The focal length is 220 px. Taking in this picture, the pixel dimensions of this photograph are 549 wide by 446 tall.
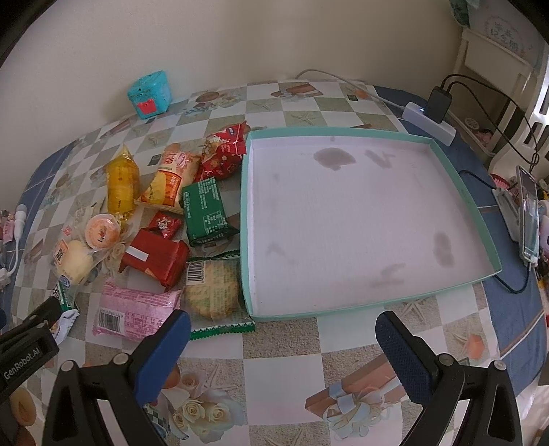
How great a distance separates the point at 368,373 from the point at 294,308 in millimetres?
90

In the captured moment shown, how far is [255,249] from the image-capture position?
21.4 centimetres

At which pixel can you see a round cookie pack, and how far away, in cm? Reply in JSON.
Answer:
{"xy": [214, 289], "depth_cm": 17.5}

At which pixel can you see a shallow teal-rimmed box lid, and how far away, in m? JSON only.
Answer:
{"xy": [374, 223], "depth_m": 0.224}

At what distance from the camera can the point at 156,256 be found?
0.190 m

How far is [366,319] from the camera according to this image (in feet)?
0.567

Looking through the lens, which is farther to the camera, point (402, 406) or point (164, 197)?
point (164, 197)

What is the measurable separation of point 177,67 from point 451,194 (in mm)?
582

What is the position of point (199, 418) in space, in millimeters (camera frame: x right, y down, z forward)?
(-67, 164, 128)

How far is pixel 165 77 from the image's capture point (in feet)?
1.211

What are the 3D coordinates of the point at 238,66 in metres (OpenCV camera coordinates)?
(-0.081, -0.354, 0.407)

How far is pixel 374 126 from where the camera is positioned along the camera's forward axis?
0.330m

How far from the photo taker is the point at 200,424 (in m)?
0.124

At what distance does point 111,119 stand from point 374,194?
0.642 m

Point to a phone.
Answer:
[529, 215]

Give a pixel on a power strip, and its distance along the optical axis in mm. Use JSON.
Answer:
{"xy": [429, 123], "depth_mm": 322}

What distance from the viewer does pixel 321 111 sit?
356 millimetres

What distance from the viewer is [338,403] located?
0.429 feet

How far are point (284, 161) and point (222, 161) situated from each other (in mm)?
81

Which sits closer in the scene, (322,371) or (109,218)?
(322,371)

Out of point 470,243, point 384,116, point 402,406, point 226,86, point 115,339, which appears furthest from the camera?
point 226,86

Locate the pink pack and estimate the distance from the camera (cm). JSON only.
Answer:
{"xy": [139, 311], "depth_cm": 15.1}
